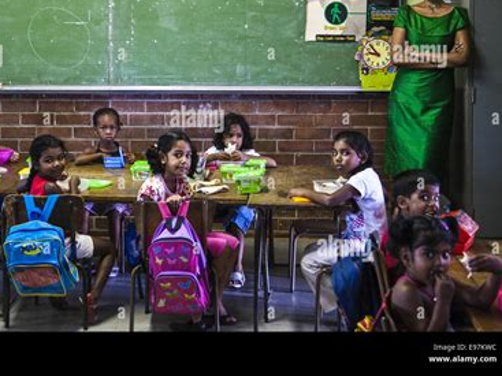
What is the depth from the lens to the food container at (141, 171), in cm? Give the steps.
Opposite edges: (129, 170), (150, 170)
Physical size across the view ≈ 11.4 cm
Apparent size = 150 - 129 = 21 px
Focal length ≈ 1000 px
Distance = focal length × physical size / apparent size = 1000 × 11.4 / 21 = 542.9 cm
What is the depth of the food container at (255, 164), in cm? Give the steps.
Opposite edges: (244, 162), (266, 165)
Physical size across the view ≈ 12.3 cm
Apparent size = √((266 - 244)² + (165 - 162)²) = 22 px
Distance = focal length × physical size / apparent size = 1000 × 12.3 / 22 = 559.1 cm
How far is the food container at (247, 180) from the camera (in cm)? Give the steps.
Opposite edges: (234, 181), (263, 181)
Physical size across the view ≈ 14.5 cm
Apparent size = 263 - 234 = 29 px
Distance = focal length × physical size / apparent size = 1000 × 14.5 / 29 = 500.0 cm
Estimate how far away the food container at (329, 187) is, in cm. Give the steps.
Opposite edges: (312, 185), (343, 185)
Physical size across the view ≈ 15.2 cm
Apparent size = 343 - 312 = 31 px
Distance = focal length × physical size / apparent size = 1000 × 15.2 / 31 = 490.3 cm
